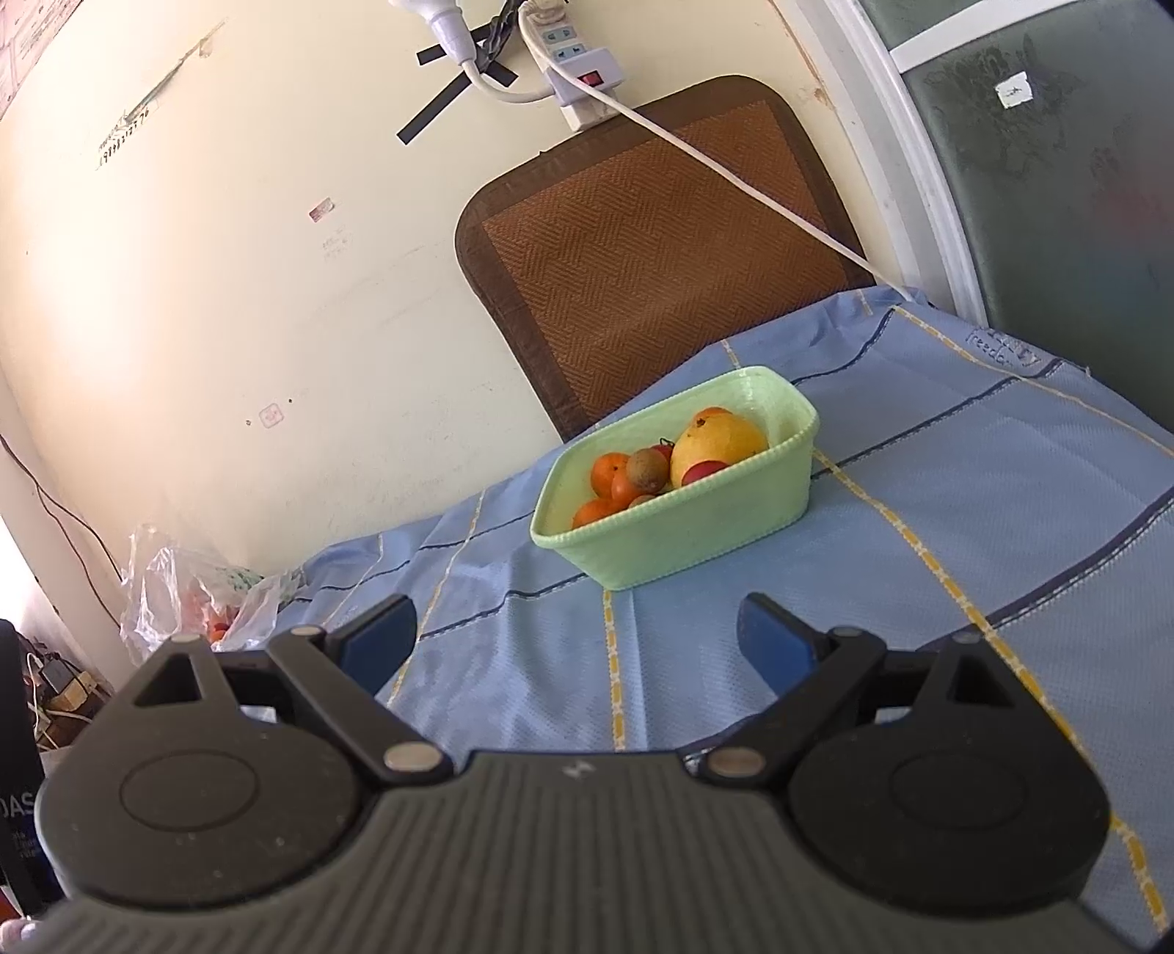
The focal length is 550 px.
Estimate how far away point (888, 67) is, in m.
0.322
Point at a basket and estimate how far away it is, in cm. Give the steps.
Location: (690, 525)
Endpoints: (538, 544), (818, 422)
Span in the image = √((818 − 538)² + (544 − 422)²) = 305 px
True span ≈ 15.9 cm
Depth = focal length × true span ÷ span in the image = 550 × 15.9 ÷ 305 = 28.7 cm
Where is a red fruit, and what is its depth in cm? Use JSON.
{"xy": [703, 468], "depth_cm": 28.1}
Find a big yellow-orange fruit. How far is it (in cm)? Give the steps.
Location: (727, 439)
Endpoints: (671, 459), (755, 425)
Span in the image = √((755 − 671)² + (459 − 425)²) = 91 px
True span ≈ 5.4 cm
Depth = focal length × true span ÷ span in the image = 550 × 5.4 ÷ 91 = 32.6 cm
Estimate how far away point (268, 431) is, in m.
0.619
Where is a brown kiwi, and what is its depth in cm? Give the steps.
Location: (646, 465)
Endpoints: (630, 457), (666, 481)
Span in the image = √((666 − 630)² + (481 − 457)²) = 43 px
True span ≈ 2.6 cm
Depth = focal length × true span ÷ span in the image = 550 × 2.6 ÷ 43 = 33.3 cm
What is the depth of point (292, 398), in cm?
60.2
